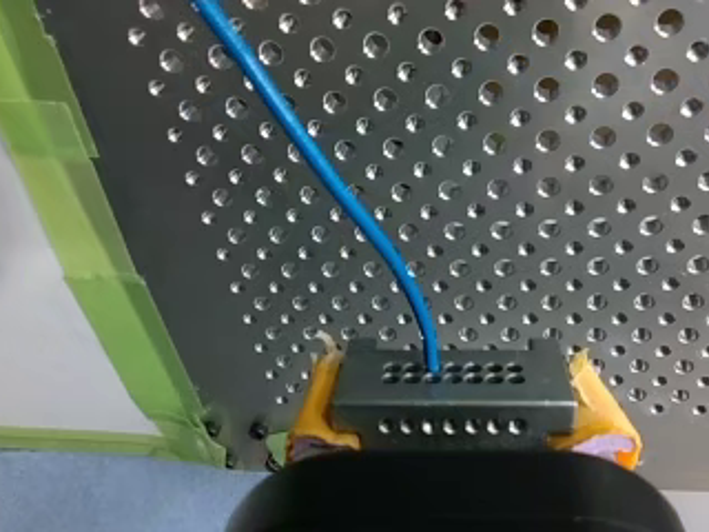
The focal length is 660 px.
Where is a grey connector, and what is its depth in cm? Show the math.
Position in the image: (455, 384)
Edges: (333, 392), (572, 395)
Size in pixels = √((572 − 333)² + (395 − 392)²) = 239 px
True size ≈ 4.0 cm
Distance from the camera = focal length × true size / size in pixels = 660 × 4.0 / 239 = 11.0 cm
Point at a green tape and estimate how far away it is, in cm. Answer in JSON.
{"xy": [100, 256], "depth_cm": 32.4}
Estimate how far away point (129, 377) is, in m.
0.382
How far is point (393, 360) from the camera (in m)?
0.123
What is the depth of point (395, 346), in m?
0.335
